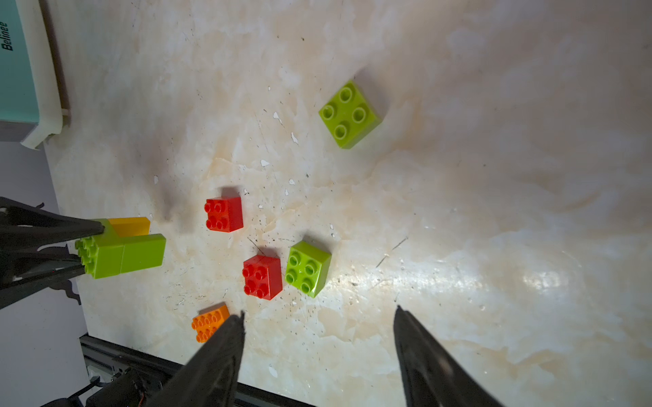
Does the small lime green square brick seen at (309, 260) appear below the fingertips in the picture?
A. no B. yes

A

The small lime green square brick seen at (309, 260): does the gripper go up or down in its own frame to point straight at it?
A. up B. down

B

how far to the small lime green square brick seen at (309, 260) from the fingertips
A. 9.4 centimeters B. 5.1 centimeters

A

